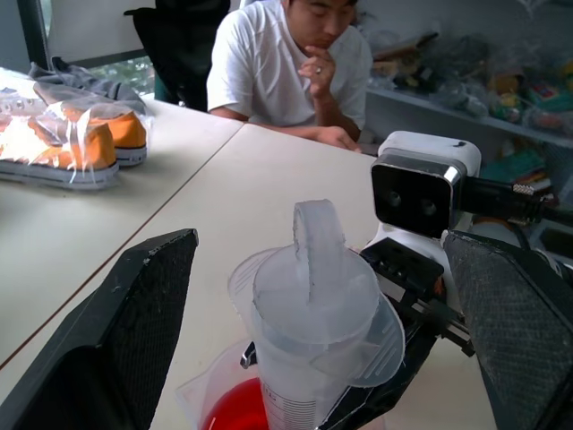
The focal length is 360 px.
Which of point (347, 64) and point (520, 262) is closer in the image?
point (520, 262)

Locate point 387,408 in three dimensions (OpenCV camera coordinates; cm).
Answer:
(3.9, 7.1, 13.2)

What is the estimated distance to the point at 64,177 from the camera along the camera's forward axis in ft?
1.366

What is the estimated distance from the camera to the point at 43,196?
0.412 meters

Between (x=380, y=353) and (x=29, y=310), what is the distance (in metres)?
0.303

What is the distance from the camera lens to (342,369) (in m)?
0.110

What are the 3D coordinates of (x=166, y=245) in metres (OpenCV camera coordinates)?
(-0.028, 0.006, 0.083)

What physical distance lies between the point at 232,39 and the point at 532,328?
0.928 meters

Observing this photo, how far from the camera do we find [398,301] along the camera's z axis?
0.169 m

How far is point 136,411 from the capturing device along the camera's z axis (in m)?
0.065

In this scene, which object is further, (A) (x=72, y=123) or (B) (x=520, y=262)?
(A) (x=72, y=123)

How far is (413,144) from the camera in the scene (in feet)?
0.550

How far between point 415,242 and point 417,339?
5.1cm

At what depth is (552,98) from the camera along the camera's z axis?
131.9 centimetres

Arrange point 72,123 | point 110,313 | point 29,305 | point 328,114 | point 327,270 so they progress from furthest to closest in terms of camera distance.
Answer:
point 328,114, point 72,123, point 29,305, point 327,270, point 110,313

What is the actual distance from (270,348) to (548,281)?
7.3 cm

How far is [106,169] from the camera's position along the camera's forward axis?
1.414 ft

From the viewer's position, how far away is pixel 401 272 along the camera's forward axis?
0.561ft

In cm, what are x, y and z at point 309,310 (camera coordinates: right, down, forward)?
(0.7, 2.6, 10.1)

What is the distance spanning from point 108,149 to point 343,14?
615 millimetres

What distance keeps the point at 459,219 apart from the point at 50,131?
470mm

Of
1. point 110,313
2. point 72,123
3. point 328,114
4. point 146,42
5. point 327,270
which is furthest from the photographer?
point 146,42

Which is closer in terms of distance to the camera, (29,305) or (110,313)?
(110,313)
